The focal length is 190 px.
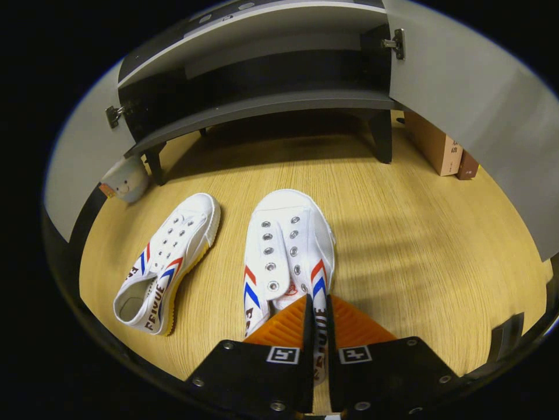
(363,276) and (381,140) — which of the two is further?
(381,140)

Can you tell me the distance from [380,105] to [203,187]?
1.057 ft

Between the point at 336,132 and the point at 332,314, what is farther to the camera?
the point at 336,132

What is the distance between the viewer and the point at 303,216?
17.1 centimetres

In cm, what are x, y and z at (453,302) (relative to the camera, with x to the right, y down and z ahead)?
(17.6, 11.4, 10.3)

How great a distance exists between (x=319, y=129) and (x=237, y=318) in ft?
1.443

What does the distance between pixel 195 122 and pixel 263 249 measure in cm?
23.4

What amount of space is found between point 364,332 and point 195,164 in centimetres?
45.2

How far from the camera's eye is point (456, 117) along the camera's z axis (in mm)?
74

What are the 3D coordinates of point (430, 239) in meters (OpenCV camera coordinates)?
(0.177, 0.040, 0.163)

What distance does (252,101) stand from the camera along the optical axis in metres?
0.240

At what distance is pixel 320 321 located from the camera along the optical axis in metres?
0.101

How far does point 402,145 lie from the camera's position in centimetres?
30.1

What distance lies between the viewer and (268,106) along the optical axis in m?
0.208

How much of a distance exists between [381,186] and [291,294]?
0.206 meters

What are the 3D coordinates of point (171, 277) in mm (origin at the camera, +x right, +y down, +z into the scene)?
(-123, 80, 164)

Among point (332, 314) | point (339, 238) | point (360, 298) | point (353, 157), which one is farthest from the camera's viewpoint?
point (353, 157)

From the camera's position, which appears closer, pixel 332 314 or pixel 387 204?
pixel 332 314

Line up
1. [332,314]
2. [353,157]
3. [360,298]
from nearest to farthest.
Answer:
[332,314], [360,298], [353,157]

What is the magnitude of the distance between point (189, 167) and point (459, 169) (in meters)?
0.562

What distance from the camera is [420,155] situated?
0.270 meters

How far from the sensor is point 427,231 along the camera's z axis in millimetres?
171

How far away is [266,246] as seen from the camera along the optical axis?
0.530 feet
